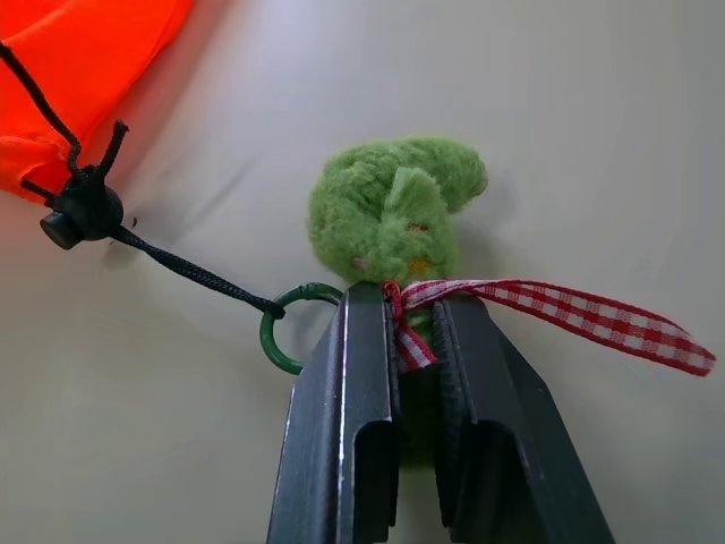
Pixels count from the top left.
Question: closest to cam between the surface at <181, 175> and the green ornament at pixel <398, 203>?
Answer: the green ornament at pixel <398, 203>

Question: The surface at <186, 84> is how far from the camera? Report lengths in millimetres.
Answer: around 193 millimetres

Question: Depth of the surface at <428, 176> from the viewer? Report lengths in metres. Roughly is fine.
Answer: around 0.10 metres

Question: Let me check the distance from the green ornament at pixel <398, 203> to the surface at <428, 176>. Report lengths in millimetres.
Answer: around 11 millimetres

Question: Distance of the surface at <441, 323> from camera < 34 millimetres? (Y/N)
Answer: N

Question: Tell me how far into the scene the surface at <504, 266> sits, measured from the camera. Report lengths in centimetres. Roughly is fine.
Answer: around 12 centimetres

